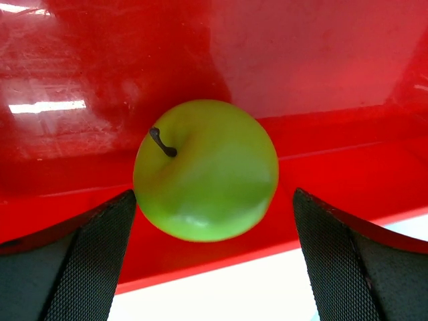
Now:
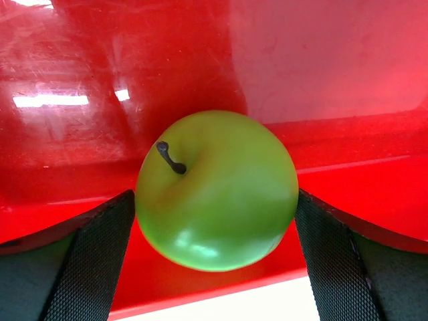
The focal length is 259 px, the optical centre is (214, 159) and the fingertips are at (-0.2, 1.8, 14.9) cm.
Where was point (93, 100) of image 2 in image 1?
[82, 95]
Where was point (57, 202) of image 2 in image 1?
[52, 194]
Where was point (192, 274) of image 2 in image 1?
[188, 246]
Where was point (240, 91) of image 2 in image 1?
[217, 83]
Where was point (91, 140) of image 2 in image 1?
[81, 133]
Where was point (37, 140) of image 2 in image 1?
[31, 134]
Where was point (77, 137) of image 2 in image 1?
[68, 130]
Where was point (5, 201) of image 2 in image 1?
[2, 195]
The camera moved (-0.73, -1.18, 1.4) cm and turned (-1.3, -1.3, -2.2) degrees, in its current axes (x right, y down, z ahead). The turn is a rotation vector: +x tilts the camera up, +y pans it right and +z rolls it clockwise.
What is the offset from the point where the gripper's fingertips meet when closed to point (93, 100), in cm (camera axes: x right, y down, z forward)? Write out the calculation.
Match in image 1: (82, 95)
Lens distortion: small
With the camera's turn undone = (82, 95) rotated by (1.3, 1.3, 2.2) degrees = (91, 85)
Parallax in y = 85 - 100 = -15 px
Pixels from centre = 85 - 159 = -74 px
Depth = (focal length * move down - pixels from centre * move ahead) / parallax = (259 * (-1.18) - (-74) * 1.4) / (-15) = (-305.62 - (-103.6)) / (-15) = -202.02 / (-15) = 13.5 cm
Right of the camera = (x - centre x) * depth / focal length = (93 - 214) * 13.5 / 259 = -6.3 cm
Down from the camera = (y - centre y) * depth / focal length = (100 - 159) * 13.5 / 259 = -3.1 cm
From the fingertips = (right, down, depth) - fingertips = (-6.3, -3.1, 13.5) - (-0.2, 1.8, 14.9) = (-6.1, -4.9, -1.4) cm
Between the fingers? no
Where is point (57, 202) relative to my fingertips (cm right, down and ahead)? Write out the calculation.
Match in image 1: (52, 194)
Lens distortion: small
With the camera's turn undone = (52, 194) rotated by (1.3, 1.3, 2.2) degrees = (59, 182)
Parallax in y = 182 - 202 = -20 px
Pixels from centre = 182 - 159 = 23 px
Depth = (focal length * move down - pixels from centre * move ahead) / parallax = (259 * (-1.18) - 23 * 1.4) / (-20) = (-305.62 - 32.2) / (-20) = -337.82 / (-20) = 16.9 cm
Right of the camera = (x - centre x) * depth / focal length = (57 - 214) * 16.9 / 259 = -10.2 cm
Down from the camera = (y - centre y) * depth / focal length = (202 - 159) * 16.9 / 259 = 2.8 cm
From the fingertips = (right, down, depth) - fingertips = (-10.2, 2.8, 16.9) - (-0.2, 1.8, 14.9) = (-10.0, 1.0, 2.0) cm
Between the fingers? no
